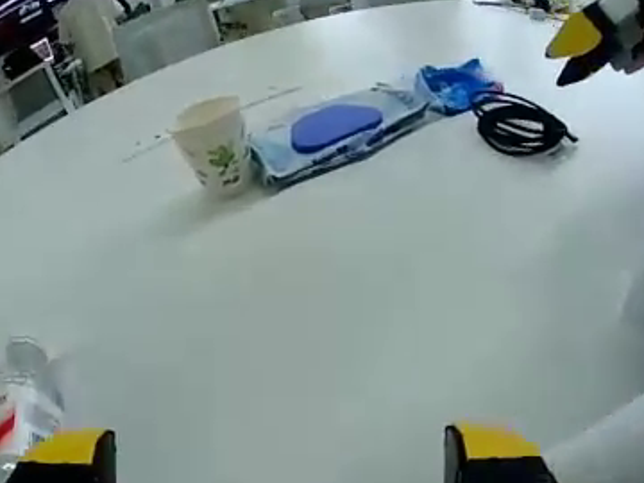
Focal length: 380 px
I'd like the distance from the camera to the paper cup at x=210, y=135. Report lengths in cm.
30.7

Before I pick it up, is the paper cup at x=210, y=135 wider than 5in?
No

